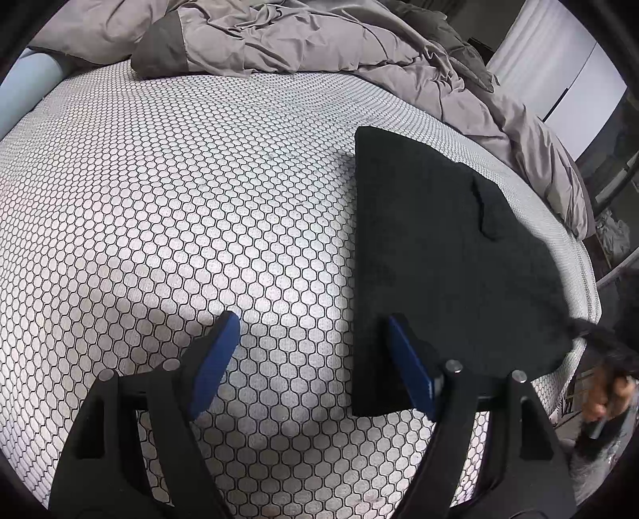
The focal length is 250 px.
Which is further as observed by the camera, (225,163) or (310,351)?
(225,163)

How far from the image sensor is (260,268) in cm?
16.0

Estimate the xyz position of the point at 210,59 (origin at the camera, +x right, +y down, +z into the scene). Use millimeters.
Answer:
(-174, -332, 294)

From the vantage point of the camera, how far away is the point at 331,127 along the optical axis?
0.995ft

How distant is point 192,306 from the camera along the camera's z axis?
132 mm

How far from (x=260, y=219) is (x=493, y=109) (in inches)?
32.81

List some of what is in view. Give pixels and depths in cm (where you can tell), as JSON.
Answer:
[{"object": "pants", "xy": [439, 247]}, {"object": "bed", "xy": [179, 199], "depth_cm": 16.7}]

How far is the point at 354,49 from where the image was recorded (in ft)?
1.414

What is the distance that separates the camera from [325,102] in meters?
0.358

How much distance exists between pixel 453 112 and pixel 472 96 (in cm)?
12.9

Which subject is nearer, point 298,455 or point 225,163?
point 298,455

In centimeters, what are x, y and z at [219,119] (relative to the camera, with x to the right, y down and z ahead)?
(-10.8, -15.6, 24.0)

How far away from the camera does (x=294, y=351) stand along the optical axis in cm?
13.9

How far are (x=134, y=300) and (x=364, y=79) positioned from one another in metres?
0.660

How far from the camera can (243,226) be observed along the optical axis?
173mm

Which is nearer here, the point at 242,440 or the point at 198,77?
the point at 242,440

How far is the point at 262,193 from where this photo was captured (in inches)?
7.70

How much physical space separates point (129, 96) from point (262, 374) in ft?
1.325
